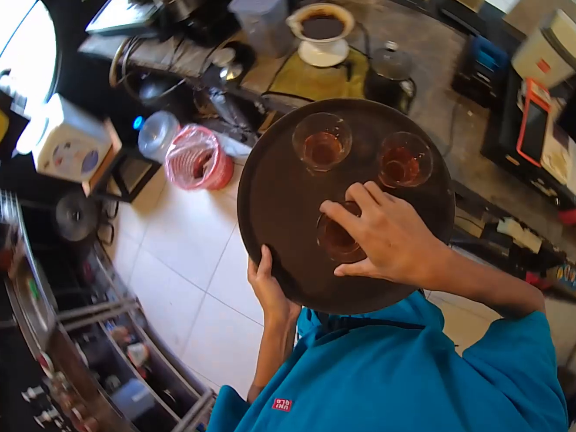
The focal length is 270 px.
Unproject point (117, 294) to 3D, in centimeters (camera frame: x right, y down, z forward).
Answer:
(-127.2, 57.7, 161.3)

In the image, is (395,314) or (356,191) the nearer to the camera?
(356,191)

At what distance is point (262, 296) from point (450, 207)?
0.32 m

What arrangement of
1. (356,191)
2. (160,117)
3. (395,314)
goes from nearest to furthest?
(356,191) < (395,314) < (160,117)

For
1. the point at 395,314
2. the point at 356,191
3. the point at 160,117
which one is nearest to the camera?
the point at 356,191

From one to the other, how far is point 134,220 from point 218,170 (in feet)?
3.02

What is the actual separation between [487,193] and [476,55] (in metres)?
0.36

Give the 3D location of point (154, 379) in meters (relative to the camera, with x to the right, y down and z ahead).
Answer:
(-0.921, 1.075, 1.358)

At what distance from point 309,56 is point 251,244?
0.42 metres

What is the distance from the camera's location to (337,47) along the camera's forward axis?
486 mm

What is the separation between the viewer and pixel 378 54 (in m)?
0.45

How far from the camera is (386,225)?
0.875ft

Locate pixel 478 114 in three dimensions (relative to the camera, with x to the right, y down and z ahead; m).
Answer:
(0.487, -0.264, 0.522)

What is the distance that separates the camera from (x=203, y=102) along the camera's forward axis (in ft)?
5.19

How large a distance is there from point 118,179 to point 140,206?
0.29 meters

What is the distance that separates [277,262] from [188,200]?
1.45 meters

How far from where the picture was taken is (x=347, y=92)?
0.57 metres

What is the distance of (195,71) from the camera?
2.216 feet

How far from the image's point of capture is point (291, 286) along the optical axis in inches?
16.00

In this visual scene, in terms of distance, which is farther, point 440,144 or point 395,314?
point 440,144

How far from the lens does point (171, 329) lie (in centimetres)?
161.8

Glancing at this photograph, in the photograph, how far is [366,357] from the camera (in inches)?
12.31
